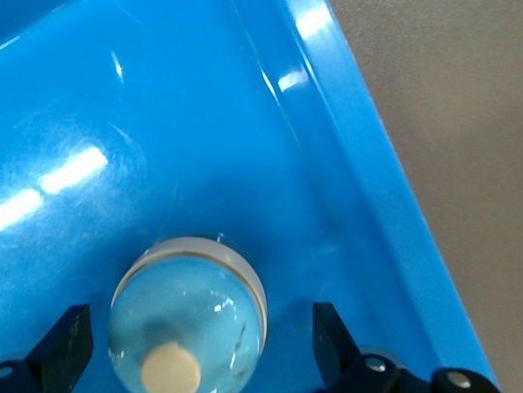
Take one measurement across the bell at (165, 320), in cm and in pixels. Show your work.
True size ≈ 5.7 cm
Opposite edges: (109, 320), (267, 320)
Apparent size = 267 − 109 = 158 px
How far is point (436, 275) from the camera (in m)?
0.120
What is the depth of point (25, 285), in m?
0.167
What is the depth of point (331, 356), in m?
0.121
